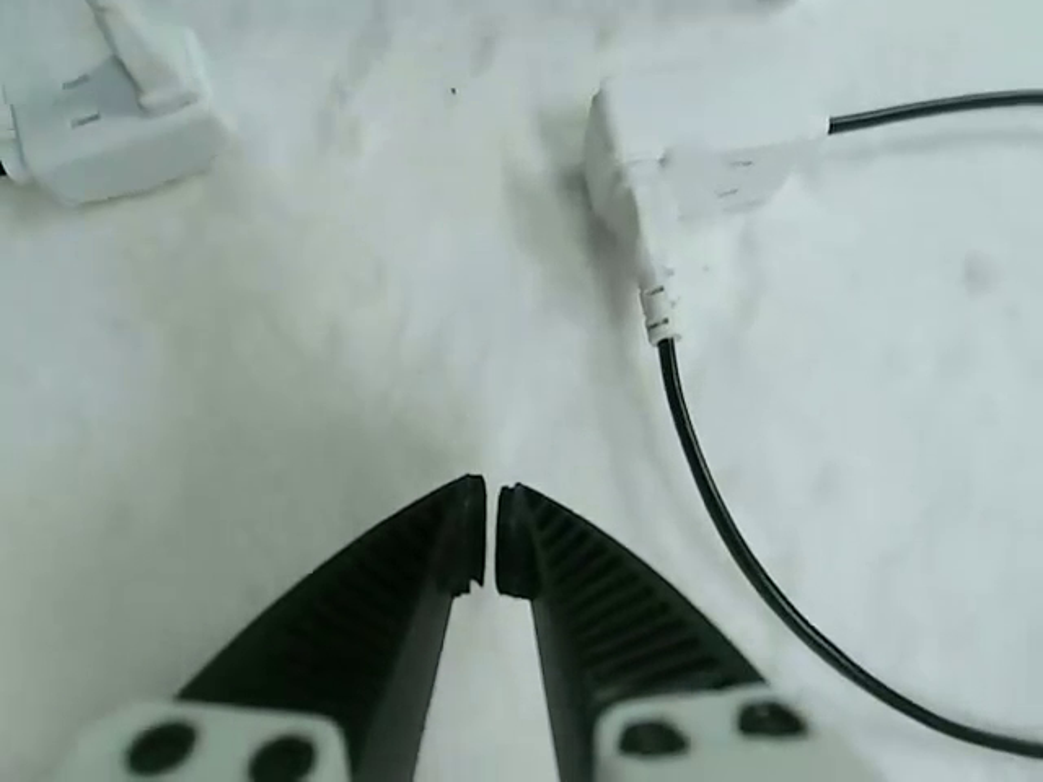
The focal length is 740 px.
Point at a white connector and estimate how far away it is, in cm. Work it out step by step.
Position in the image: (686, 145)
Opposite edges: (591, 111), (726, 211)
Size in the image = √((726 − 591)² + (211 − 111)²) = 168 px
True size ≈ 4.2 cm
Distance from the camera = focal length × true size / size in the image = 740 × 4.2 / 168 = 18.5 cm
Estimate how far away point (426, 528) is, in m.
0.119
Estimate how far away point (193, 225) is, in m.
0.194
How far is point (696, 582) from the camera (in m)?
0.168
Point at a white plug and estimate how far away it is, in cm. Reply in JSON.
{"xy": [136, 126], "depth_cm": 18.6}
